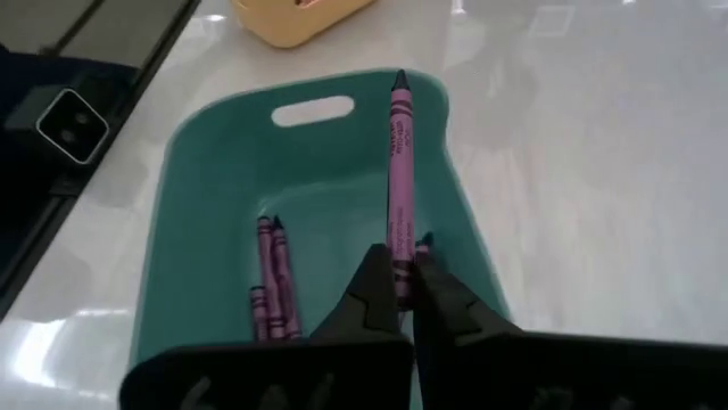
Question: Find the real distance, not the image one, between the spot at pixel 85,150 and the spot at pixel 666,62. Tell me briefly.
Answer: About 467 mm apart.

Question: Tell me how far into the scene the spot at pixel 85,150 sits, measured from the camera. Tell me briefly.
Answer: 273 mm from the camera.

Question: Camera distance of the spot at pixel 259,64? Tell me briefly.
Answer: Its depth is about 340 mm.

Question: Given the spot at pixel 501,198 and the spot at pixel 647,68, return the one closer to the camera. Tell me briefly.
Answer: Going with the spot at pixel 501,198.

